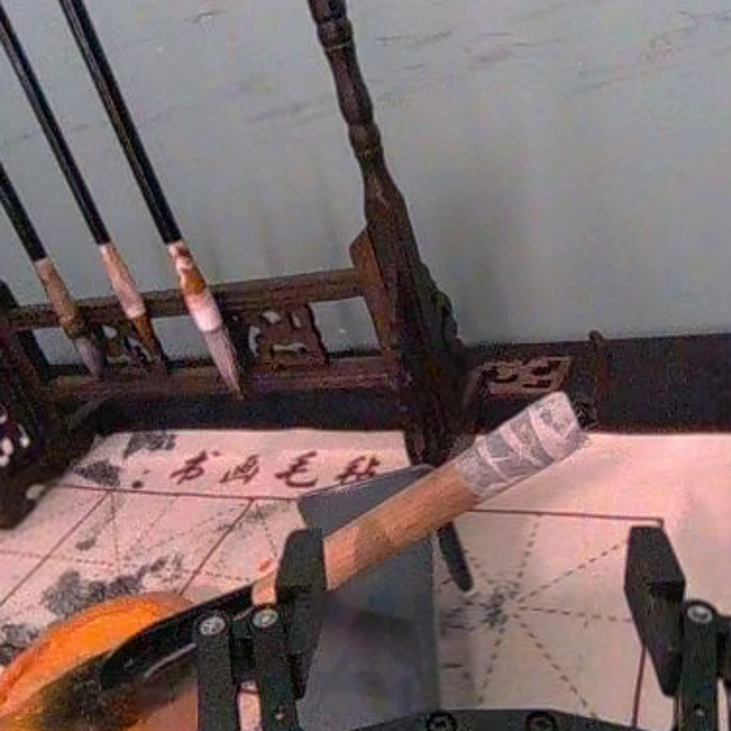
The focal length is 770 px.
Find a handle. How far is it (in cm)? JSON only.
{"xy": [543, 435], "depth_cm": 17.7}
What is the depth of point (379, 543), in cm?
20.4
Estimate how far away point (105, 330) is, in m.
0.40
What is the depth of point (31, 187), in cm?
52.1
